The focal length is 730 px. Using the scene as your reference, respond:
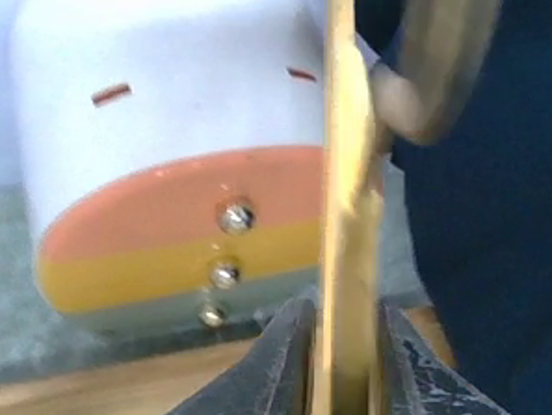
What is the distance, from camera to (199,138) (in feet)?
1.328

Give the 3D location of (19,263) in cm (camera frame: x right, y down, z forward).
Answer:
(-20.9, 4.6, 62.1)

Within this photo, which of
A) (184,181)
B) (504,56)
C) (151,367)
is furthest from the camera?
(151,367)

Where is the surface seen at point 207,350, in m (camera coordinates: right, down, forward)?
(-0.051, 0.109, 0.558)

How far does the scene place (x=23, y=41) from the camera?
48.5 cm

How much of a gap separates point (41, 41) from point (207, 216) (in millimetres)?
153

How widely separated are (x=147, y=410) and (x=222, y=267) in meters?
0.155

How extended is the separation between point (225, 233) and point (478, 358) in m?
0.196

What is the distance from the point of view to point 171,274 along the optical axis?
0.491m

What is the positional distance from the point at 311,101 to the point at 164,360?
23.1 centimetres

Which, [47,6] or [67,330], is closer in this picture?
[47,6]

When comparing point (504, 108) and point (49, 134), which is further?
point (49, 134)

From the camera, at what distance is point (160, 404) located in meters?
0.573

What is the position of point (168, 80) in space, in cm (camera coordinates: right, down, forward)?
(-6.0, -7.2, 42.5)

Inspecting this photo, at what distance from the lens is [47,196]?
43.0cm

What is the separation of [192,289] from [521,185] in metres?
0.247

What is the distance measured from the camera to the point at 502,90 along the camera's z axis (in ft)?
1.189

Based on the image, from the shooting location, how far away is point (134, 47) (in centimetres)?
43.8

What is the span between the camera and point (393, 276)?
0.667 m

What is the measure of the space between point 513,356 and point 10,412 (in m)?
0.351

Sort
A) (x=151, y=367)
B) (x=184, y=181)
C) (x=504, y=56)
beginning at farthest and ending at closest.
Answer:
(x=151, y=367), (x=184, y=181), (x=504, y=56)

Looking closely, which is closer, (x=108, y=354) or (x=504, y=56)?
(x=504, y=56)

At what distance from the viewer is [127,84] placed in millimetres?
425
